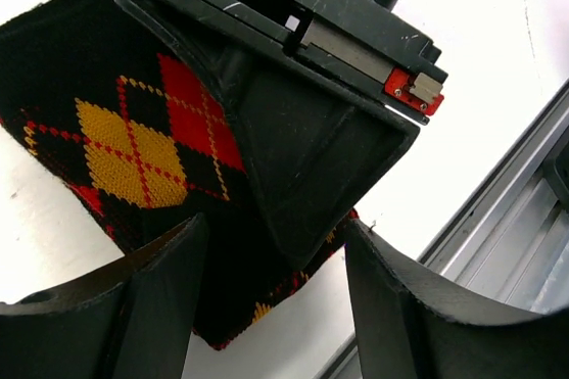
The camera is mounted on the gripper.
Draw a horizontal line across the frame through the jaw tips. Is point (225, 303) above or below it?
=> below
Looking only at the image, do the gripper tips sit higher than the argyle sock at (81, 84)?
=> no
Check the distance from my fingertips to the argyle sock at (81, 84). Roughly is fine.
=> 9 cm
